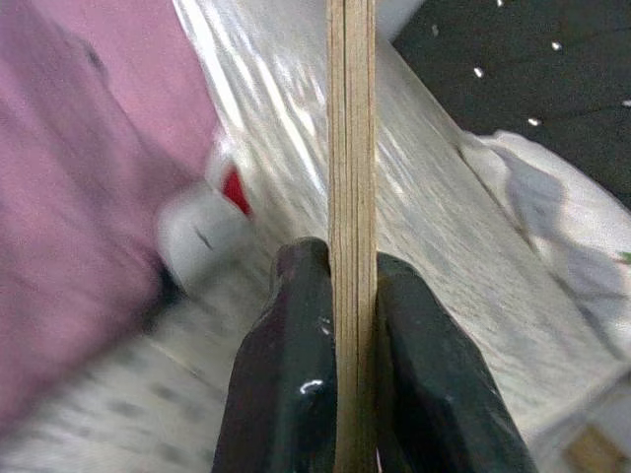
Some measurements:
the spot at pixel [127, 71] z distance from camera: 8.4 inches
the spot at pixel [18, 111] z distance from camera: 4.5 inches
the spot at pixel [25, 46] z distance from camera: 4.8 inches
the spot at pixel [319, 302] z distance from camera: 2.7 inches
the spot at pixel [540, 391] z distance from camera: 14.2 inches
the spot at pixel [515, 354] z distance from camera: 14.8 inches
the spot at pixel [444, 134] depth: 35.4 inches
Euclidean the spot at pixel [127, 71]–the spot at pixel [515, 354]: 15.2 inches
